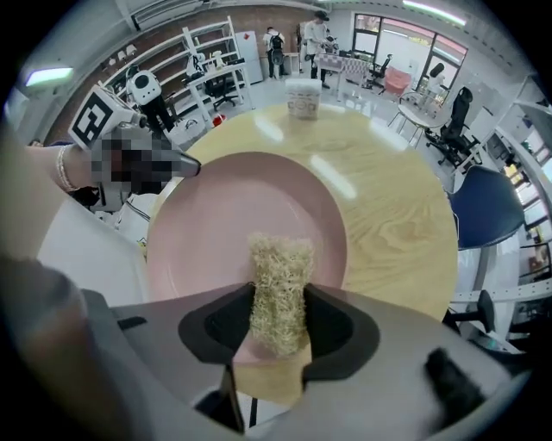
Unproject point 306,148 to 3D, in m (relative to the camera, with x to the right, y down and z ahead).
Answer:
(0.048, -0.124, 0.207)

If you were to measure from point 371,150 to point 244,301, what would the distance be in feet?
0.98

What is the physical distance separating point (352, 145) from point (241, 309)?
0.943ft

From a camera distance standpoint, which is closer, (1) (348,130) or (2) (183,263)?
(2) (183,263)

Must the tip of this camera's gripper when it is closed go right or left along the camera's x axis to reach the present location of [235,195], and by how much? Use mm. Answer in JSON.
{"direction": "left", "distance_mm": 55}

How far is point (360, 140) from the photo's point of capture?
207mm

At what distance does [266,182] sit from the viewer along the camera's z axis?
0.574ft

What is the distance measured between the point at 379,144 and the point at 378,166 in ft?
0.24

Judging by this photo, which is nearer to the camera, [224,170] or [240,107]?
[224,170]

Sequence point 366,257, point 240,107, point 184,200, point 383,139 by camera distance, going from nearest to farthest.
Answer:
point 366,257
point 184,200
point 383,139
point 240,107

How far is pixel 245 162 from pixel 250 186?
0.116ft

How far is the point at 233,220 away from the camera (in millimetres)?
167

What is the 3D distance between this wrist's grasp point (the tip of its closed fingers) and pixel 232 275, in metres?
0.06

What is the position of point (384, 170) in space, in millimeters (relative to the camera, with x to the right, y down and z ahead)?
(177, -82, 176)

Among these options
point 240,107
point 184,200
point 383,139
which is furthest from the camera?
point 240,107

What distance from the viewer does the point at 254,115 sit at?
276 millimetres

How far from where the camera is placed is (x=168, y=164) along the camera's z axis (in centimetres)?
12.8

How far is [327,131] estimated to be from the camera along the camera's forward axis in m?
0.22

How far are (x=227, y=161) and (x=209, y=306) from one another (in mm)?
176

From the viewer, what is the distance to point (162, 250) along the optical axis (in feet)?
0.49

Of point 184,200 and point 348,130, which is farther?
point 348,130

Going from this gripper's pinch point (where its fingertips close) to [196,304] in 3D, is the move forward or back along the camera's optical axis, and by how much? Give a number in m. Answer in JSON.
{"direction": "back", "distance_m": 0.047}

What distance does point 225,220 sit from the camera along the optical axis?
16.8 centimetres

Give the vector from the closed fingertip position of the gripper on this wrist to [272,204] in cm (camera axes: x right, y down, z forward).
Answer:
(-0.2, -7.3, 6.1)

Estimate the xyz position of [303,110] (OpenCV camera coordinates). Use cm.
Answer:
(5.0, -22.9, 22.3)

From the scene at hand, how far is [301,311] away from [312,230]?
0.283 ft

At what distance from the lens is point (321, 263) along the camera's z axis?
0.441 ft
